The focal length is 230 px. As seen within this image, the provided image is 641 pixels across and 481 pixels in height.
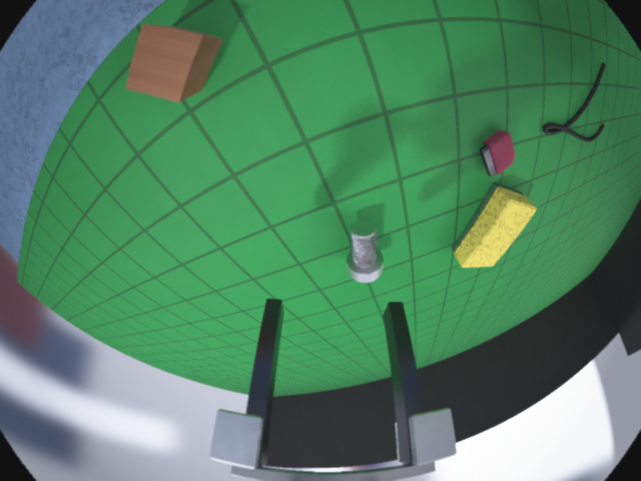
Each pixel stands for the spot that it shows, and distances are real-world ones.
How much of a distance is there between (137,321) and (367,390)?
0.877m

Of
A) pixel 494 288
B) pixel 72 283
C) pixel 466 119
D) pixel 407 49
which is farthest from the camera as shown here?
pixel 494 288

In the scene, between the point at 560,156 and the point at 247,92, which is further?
the point at 560,156

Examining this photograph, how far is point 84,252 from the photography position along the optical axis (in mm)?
162

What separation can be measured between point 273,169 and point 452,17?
15.0 centimetres

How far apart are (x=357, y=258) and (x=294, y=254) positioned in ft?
0.179

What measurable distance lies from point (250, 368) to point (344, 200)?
49.0cm

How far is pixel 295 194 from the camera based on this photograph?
0.513 ft

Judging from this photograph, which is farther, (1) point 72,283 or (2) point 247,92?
(1) point 72,283

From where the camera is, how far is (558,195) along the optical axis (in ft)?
0.592

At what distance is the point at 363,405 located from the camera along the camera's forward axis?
774mm

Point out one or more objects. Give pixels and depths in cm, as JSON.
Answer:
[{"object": "sponge", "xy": [493, 226], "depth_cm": 16.4}, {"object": "block", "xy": [171, 61], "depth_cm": 6.1}, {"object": "plug", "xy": [498, 152], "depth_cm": 13.0}, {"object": "bolt", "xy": [365, 253], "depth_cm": 17.2}]

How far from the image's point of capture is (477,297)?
0.338m

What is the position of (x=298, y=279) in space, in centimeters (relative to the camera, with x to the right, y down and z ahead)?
(-2.1, 3.8, 22.7)

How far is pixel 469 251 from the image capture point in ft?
0.632

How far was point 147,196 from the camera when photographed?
13.7 centimetres

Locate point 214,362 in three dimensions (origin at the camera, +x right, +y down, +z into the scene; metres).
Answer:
(-0.238, 0.274, 0.434)

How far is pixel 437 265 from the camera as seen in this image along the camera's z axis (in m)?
0.241
